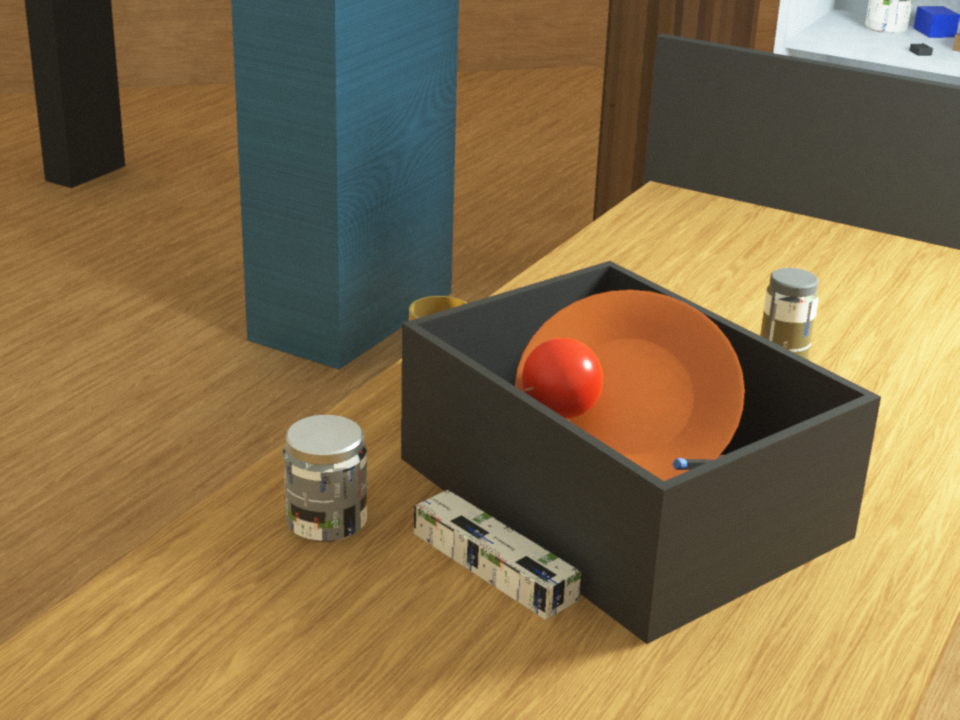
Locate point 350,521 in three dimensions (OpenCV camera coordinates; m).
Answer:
(-0.132, 0.164, 1.463)

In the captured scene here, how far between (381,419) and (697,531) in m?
0.497

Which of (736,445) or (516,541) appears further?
(736,445)

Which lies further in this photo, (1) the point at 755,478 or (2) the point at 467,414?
(2) the point at 467,414

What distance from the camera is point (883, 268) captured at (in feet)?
7.007

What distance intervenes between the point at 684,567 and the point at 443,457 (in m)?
0.325

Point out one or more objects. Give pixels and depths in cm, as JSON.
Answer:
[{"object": "box", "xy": [497, 554], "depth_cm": 139.8}]

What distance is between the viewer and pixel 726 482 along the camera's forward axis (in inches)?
51.86

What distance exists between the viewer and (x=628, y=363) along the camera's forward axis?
1517 mm

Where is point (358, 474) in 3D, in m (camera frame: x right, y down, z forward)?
(-0.122, 0.115, 1.448)

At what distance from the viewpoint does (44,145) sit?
3954mm

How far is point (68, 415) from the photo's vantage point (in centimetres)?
288.0

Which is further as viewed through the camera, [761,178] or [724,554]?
[761,178]

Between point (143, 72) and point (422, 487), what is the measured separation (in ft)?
11.674

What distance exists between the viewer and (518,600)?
4.556ft

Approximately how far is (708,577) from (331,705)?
374 mm

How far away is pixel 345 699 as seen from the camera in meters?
1.260

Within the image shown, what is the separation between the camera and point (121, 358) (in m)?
3.101
